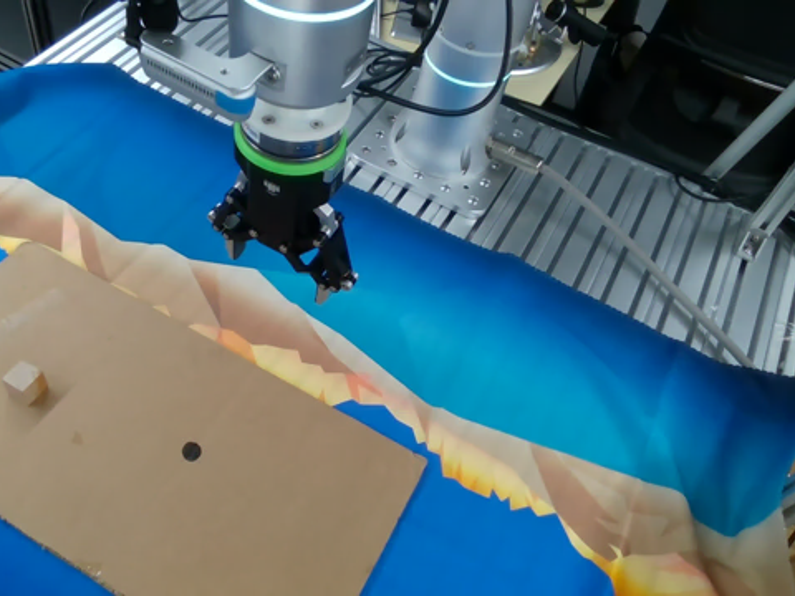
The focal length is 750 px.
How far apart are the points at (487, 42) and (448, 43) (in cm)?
5.4
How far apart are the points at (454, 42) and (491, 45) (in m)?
0.047
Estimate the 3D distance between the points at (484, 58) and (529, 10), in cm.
7.8
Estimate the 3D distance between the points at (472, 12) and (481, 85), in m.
0.106
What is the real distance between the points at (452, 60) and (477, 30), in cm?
5.6
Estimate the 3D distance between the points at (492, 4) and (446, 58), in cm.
10.0
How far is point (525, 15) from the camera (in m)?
0.952
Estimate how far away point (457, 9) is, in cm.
95.2
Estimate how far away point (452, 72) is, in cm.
101.1
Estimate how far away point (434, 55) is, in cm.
102.2
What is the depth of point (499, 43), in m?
0.968
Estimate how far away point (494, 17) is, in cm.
93.7
